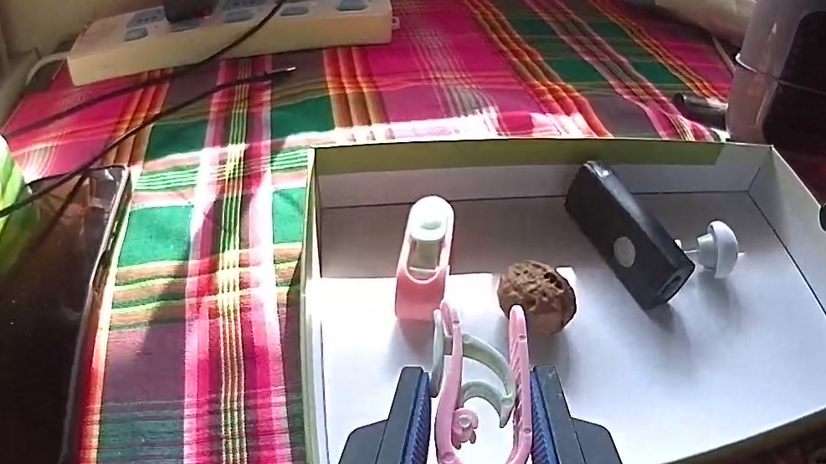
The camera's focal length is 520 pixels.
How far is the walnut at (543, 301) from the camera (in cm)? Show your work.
True span ≈ 3.0 cm
Edges: (503, 273), (571, 320)
Apparent span = √((571 - 503)² + (320 - 273)²) = 83 px
Distance = focal length × true span / apparent span = 520 × 3.0 / 83 = 18.8 cm
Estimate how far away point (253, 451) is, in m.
0.149
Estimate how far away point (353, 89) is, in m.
0.296
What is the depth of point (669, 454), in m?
0.165
